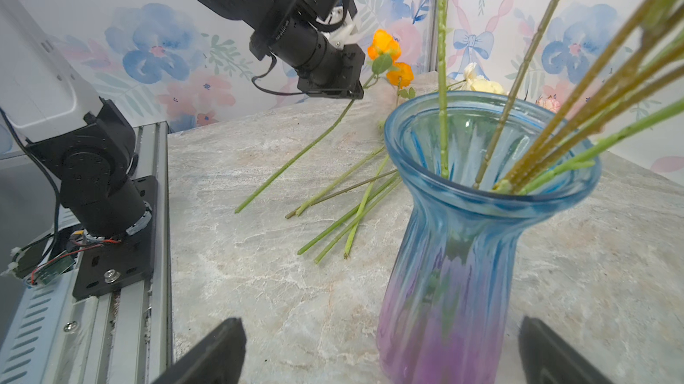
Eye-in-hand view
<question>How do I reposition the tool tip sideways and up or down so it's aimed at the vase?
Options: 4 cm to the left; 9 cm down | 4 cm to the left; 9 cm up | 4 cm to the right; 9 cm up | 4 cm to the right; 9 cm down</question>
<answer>4 cm to the right; 9 cm down</answer>
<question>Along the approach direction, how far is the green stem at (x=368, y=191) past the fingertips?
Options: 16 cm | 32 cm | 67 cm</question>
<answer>32 cm</answer>
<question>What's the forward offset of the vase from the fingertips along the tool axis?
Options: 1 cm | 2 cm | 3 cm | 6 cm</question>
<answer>6 cm</answer>
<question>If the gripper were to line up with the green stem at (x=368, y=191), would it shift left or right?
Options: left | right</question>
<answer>left</answer>
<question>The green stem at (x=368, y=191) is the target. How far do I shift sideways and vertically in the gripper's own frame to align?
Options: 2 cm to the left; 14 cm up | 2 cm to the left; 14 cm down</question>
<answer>2 cm to the left; 14 cm down</answer>
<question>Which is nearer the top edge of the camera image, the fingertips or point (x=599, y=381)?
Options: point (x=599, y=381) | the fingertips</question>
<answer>the fingertips</answer>
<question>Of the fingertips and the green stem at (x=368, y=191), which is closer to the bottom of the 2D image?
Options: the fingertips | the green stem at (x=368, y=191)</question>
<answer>the fingertips</answer>
